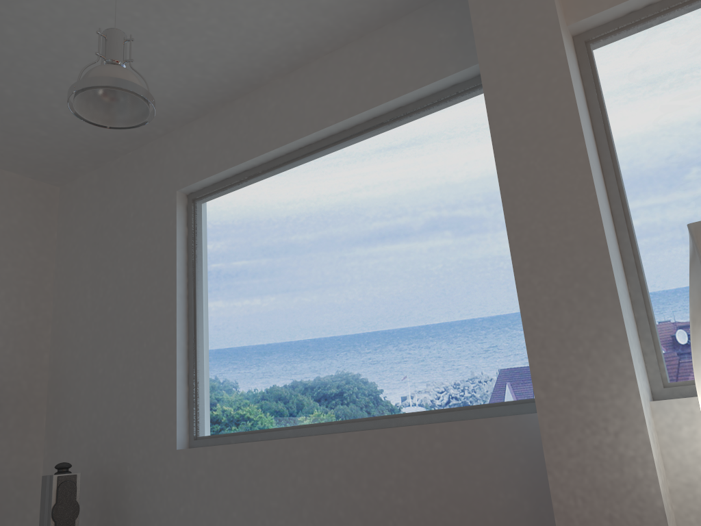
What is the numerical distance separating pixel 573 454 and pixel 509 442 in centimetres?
38

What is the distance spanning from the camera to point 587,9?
2932mm

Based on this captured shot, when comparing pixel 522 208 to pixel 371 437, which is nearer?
pixel 522 208

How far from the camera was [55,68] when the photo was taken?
374cm

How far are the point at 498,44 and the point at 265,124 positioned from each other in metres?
1.68

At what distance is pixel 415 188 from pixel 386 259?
1.41ft

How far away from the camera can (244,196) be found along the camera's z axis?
4.18 m

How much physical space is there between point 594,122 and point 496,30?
0.65 m

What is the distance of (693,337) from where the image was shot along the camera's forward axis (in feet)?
6.93

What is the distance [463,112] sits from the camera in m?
3.35

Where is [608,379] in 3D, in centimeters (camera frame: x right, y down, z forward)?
(101, 46, 237)

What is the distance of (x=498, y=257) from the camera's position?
3.07m

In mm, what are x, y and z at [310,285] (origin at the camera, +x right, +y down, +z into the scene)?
(-244, 140, 3706)

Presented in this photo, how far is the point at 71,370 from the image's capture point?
4686mm

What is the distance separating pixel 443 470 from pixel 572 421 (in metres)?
0.73

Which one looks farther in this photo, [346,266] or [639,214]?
[346,266]

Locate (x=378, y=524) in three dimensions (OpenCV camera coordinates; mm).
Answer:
(141, 1292, 3004)

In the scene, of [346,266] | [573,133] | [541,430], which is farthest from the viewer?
[346,266]

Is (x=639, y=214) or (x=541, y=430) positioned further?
(x=639, y=214)

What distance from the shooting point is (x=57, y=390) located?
473 centimetres

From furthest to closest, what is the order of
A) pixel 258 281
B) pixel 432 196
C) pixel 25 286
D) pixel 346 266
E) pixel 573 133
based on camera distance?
pixel 25 286, pixel 258 281, pixel 346 266, pixel 432 196, pixel 573 133

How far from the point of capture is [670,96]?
2763 mm

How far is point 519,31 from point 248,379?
8.27 ft
